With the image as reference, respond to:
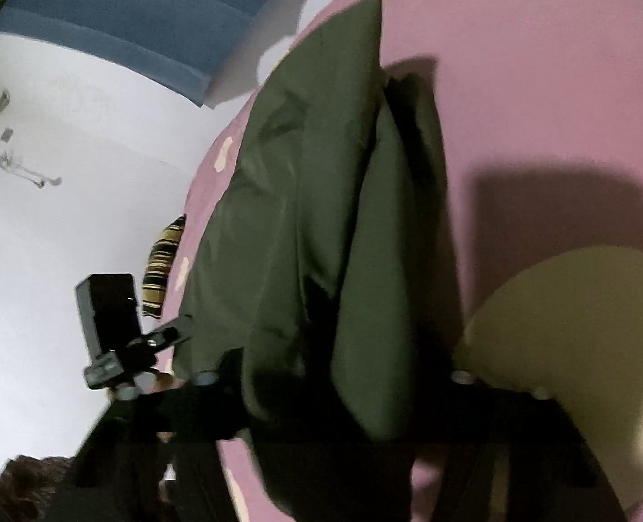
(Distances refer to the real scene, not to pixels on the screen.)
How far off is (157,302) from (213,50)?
2.691 feet

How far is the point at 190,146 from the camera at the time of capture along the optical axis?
1134 mm

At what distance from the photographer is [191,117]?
37.44 inches

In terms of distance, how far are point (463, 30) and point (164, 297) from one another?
1010 millimetres

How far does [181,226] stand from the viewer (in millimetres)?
921

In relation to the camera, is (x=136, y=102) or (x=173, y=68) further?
(x=136, y=102)

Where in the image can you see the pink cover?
[538,122]

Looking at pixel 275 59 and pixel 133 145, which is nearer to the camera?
pixel 275 59

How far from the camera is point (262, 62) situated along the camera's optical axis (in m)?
0.698

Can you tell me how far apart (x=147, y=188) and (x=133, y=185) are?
80mm

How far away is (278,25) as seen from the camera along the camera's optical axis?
56.6 cm

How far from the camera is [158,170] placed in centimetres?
125.1

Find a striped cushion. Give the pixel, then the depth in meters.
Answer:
[160,271], 0.876 meters

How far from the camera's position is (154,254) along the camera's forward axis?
0.914 meters

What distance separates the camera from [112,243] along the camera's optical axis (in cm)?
107.3

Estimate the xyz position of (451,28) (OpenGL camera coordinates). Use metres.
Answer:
(0.078, 0.144, -0.112)

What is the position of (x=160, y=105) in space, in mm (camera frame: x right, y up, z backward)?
(-679, 635, -882)

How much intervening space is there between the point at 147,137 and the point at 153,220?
416mm

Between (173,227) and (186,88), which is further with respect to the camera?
(173,227)

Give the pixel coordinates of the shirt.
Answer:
(313, 235)
